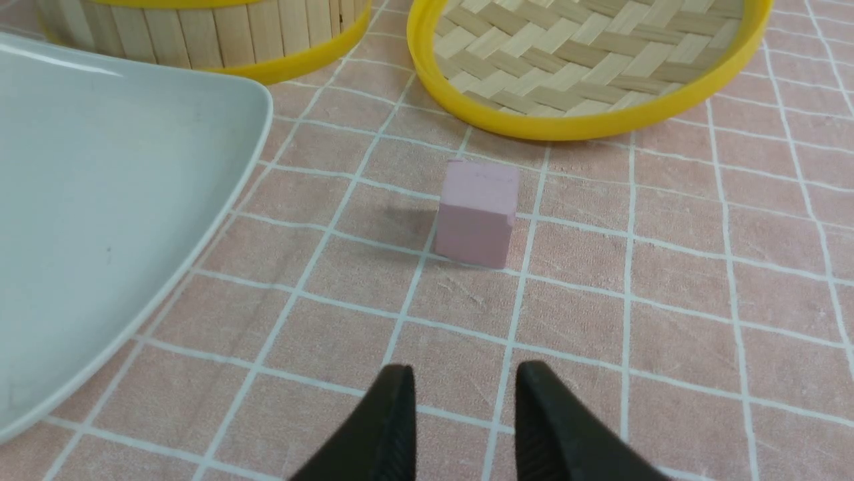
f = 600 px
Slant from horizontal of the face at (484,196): 1°
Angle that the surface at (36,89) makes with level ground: 9°
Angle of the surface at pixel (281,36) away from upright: 1°
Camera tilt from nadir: 45°
